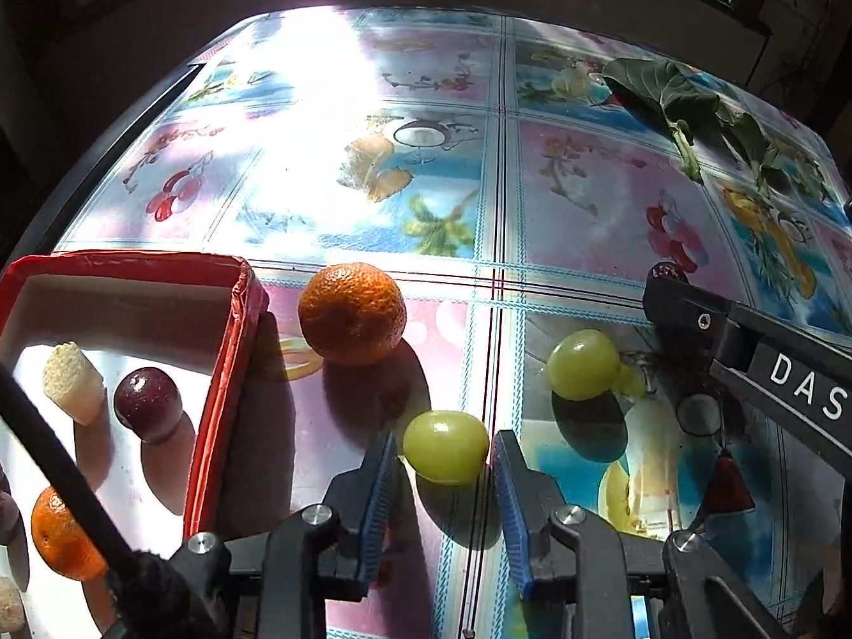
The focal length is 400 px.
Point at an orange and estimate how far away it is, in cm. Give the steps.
Position in the image: (352, 313)
Edges: (299, 321), (405, 308)
Apparent span = sqrt((405 - 299)**2 + (321 - 308)**2) = 107 px
Actual span ~ 3.5 cm
Depth = focal length * actual span / apparent span = 400 * 3.5 / 107 = 13.1 cm
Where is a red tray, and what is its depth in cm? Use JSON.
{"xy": [237, 341], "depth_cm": 11.3}
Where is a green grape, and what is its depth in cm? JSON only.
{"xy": [446, 447], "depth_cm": 11.2}
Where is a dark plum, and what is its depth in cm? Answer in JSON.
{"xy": [146, 402], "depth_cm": 10.5}
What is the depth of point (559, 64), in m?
0.28
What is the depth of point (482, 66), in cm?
26.8
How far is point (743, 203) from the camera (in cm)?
21.4
